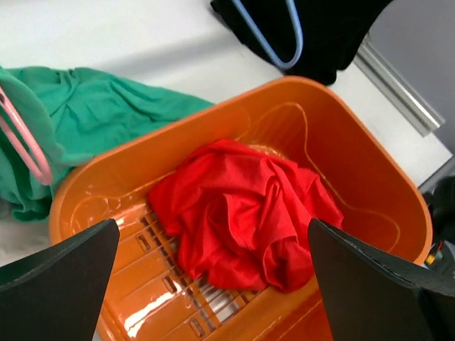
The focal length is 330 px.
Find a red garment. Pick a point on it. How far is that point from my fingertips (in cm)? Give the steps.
Where the fingertips would meet: at (212, 225), depth ~ 14.9 cm
Red garment: at (240, 205), depth ~ 36.5 cm
Forward = object depth - fingertip depth = 36.5 - 14.9 = 21.6 cm
Right of the fingertips ~ 2.9 cm
Down from the fingertips ~ 0.3 cm
Straight-line distance = sqrt(forward**2 + right**2 + down**2) = sqrt(21.6**2 + 2.9**2 + 0.3**2) = 21.8 cm
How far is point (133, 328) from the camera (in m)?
0.39
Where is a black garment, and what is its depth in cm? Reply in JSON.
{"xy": [337, 11], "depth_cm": 53.1}
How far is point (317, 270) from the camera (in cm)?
13.9
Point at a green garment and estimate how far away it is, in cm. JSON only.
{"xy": [80, 111], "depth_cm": 45.8}
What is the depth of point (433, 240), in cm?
51.2
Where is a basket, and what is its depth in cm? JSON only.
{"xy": [169, 328], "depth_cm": 40.4}
